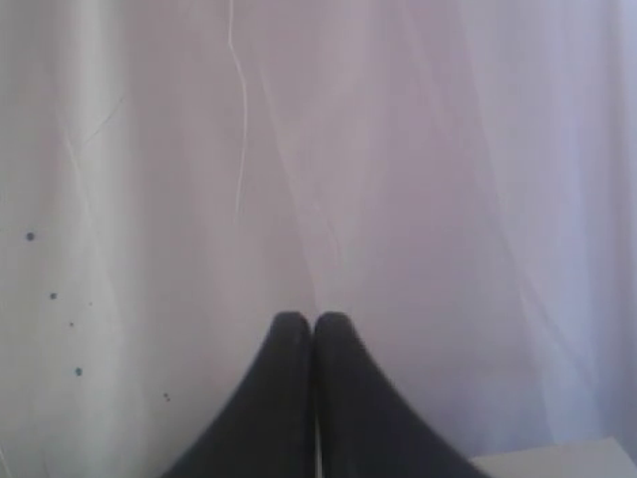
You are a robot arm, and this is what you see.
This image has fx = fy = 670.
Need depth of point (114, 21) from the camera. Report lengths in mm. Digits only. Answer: 735
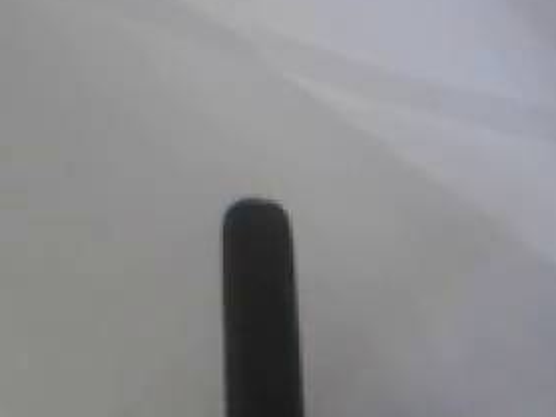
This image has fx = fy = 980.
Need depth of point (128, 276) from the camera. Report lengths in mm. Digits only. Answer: 402
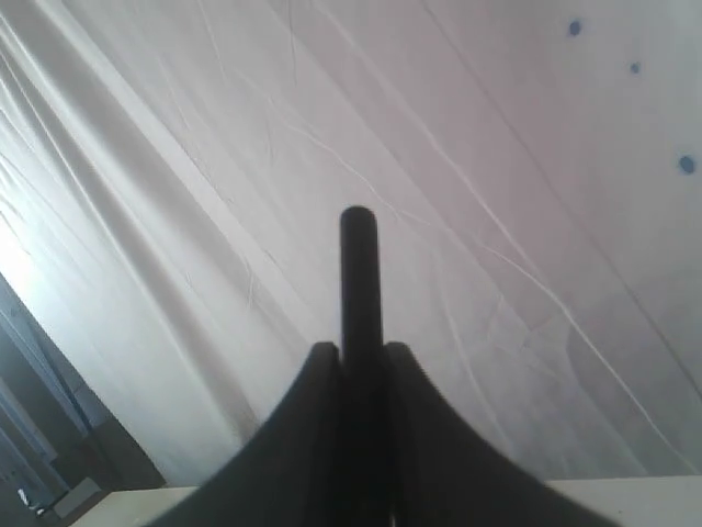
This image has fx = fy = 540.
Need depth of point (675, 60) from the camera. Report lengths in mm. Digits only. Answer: 300
